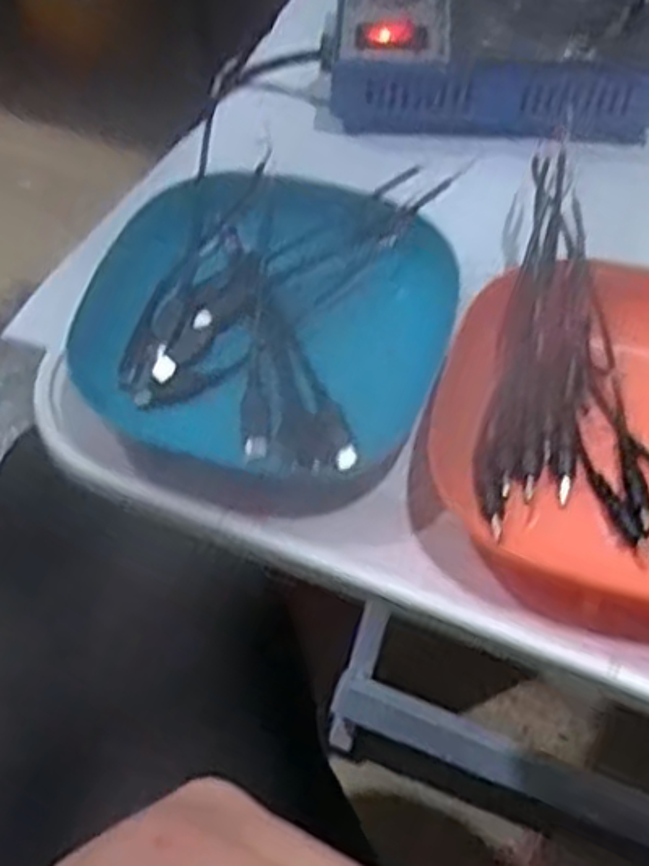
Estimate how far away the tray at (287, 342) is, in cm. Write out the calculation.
Edge pixels: (68, 330), (453, 327)
Real span ≈ 15.3 cm
Span in the image = sqrt((453 - 68)^2 + (330 - 327)^2) = 385 px
Focal length ≈ 1080 px
Distance = focal length * real span / span in the image = 1080 * 15.3 / 385 = 42.9 cm
